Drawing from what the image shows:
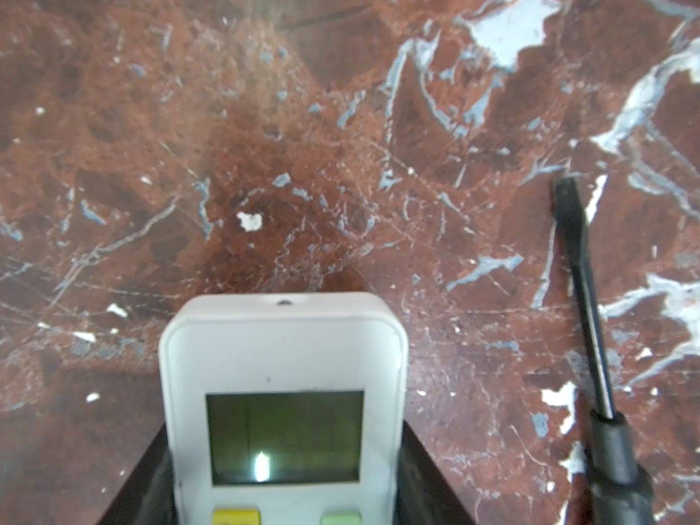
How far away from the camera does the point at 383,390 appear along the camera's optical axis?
7.9 centimetres

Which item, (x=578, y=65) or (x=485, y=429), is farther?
(x=485, y=429)

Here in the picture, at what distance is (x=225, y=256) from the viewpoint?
3.41 inches

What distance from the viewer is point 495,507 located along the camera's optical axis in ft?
0.42

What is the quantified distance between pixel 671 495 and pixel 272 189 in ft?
0.55

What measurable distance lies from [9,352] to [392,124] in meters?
0.12

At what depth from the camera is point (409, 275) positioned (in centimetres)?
9.9

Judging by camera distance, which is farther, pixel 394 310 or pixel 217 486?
pixel 394 310

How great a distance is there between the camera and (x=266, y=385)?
7.4cm

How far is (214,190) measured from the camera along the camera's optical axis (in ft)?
0.27

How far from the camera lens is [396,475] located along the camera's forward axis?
0.298 ft

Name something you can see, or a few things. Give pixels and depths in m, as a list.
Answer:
- white remote [282,345]: 0.072 m

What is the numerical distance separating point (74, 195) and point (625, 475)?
168mm

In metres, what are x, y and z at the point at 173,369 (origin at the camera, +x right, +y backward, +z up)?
(-0.038, -0.069, -0.021)

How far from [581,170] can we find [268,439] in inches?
4.07

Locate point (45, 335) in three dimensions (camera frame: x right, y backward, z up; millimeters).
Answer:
(-82, -81, -18)

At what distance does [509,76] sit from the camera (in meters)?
0.09
